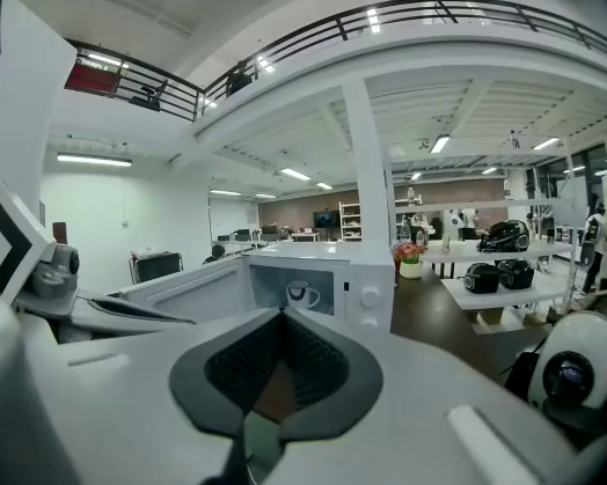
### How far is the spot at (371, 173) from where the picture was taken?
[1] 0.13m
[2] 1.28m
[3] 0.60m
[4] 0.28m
2

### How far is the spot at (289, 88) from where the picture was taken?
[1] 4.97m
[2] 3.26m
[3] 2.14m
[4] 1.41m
4

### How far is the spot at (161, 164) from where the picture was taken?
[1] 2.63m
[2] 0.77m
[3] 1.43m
1

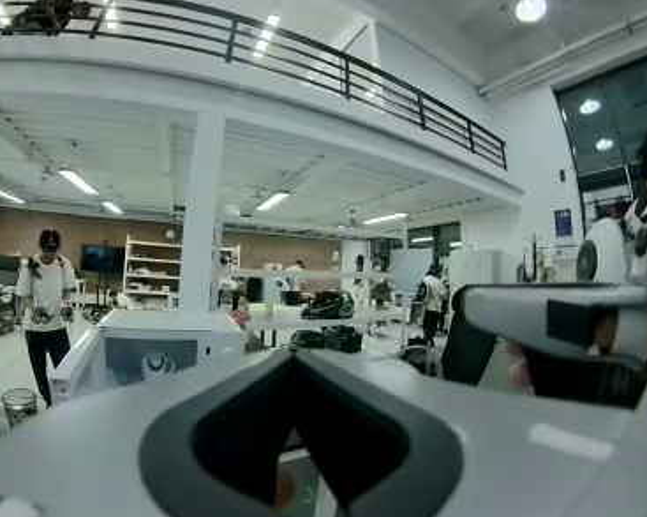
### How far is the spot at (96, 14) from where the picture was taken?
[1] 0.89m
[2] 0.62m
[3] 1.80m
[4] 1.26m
4

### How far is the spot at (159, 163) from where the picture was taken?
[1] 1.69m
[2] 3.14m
2

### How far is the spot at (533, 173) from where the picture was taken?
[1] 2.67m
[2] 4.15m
2

